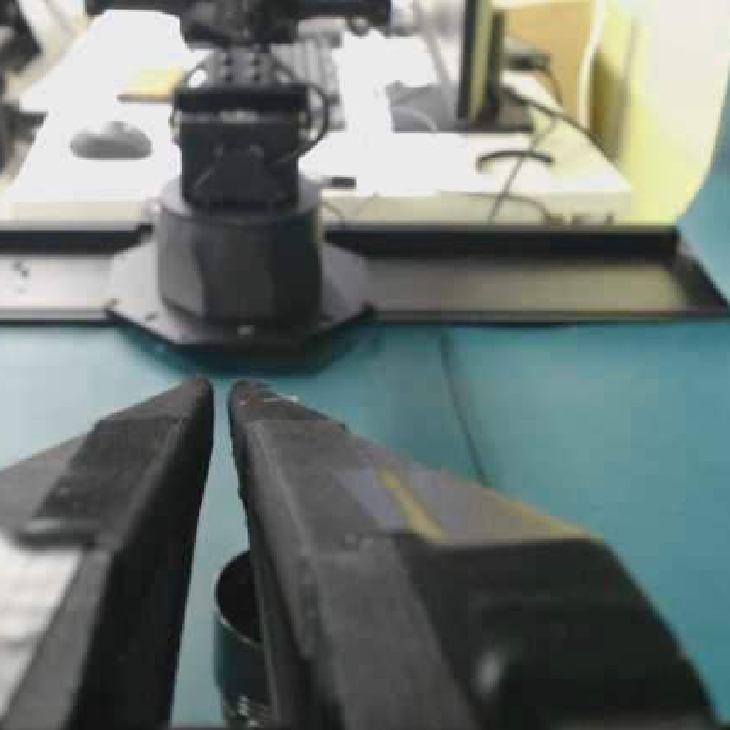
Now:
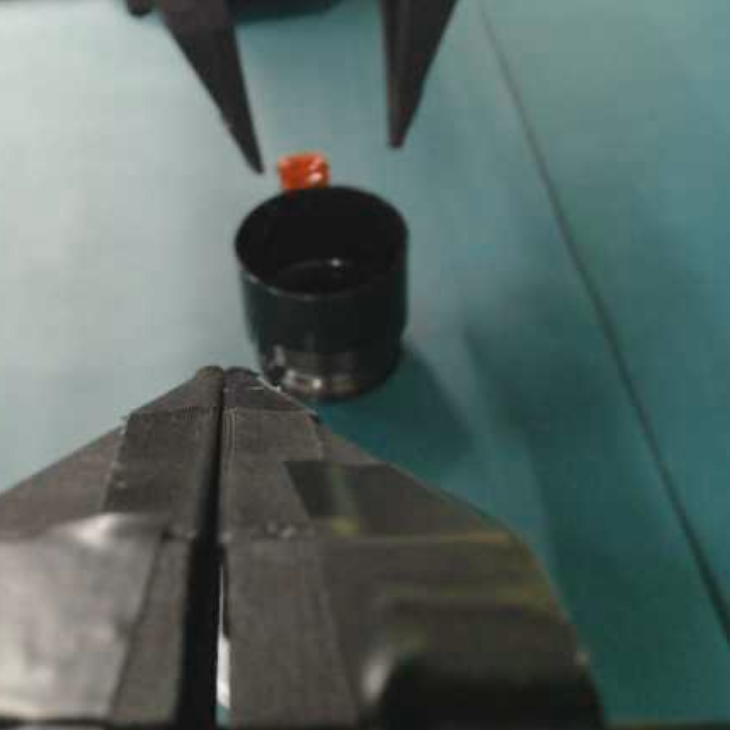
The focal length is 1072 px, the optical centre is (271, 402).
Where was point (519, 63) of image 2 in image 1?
[488, 442]
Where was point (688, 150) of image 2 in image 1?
[641, 539]
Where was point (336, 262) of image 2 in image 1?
hidden
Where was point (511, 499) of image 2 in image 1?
out of view
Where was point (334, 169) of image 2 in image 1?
hidden
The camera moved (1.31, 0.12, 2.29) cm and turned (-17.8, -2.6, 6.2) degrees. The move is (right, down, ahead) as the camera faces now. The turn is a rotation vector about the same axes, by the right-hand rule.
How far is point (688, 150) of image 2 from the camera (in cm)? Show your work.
In image 1: (641, 539)
Lens distortion: small
Corrected for the turn = (641, 539) rotated by (17.8, 2.6, -6.2) degrees = (697, 158)
Disparity in x = 697 - 688 = 9 px, too small to triangulate
Estimated depth ≈ 56.5 cm
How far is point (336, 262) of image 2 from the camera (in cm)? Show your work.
In image 1: hidden, so can't triangulate
Estimated depth ≈ 47.7 cm
